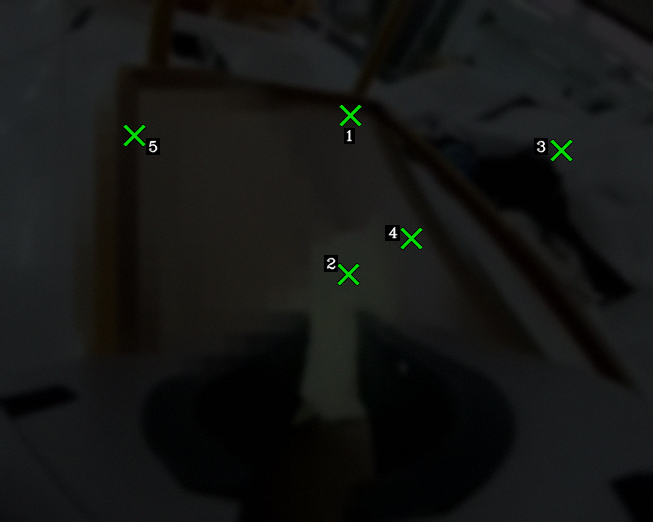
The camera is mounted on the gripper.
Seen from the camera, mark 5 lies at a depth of 13.6 centimetres.
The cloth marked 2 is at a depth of 12.5 centimetres.
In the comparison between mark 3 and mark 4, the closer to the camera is mark 4.
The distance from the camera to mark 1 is 27.4 centimetres.
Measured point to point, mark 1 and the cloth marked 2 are 22.4 centimetres apart.
